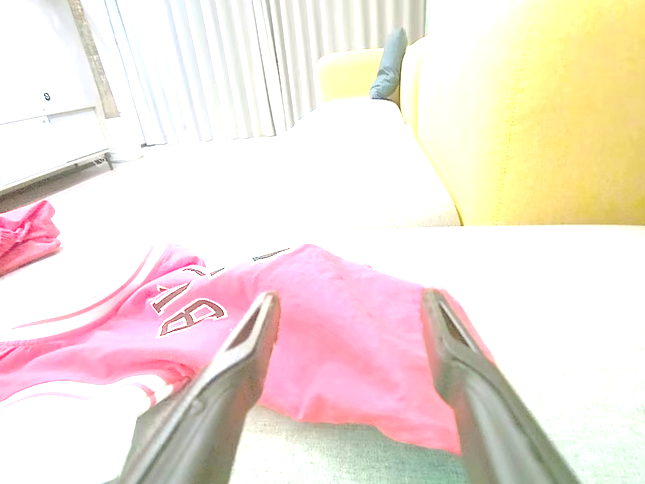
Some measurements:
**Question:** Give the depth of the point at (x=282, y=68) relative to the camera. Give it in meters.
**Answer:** 3.6m.

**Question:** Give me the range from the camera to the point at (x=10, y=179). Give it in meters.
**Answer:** 2.2m.

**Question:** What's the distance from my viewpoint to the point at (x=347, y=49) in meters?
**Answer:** 3.4m.

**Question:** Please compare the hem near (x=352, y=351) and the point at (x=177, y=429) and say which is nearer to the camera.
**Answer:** The point at (x=177, y=429).

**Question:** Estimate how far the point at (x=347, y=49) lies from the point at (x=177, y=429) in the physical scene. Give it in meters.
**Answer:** 3.9m.

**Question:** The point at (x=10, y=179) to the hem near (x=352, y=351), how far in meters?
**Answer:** 2.8m.

